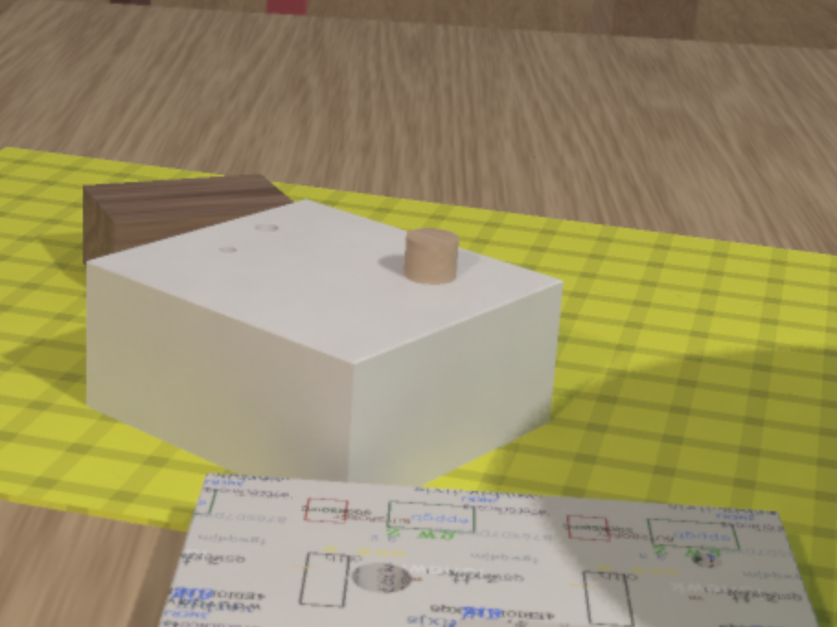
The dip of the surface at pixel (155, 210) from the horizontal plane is 1°.
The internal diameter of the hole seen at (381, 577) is 0.012 metres.
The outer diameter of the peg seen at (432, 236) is 0.013 metres.
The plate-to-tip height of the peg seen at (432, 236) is 0.010 metres.
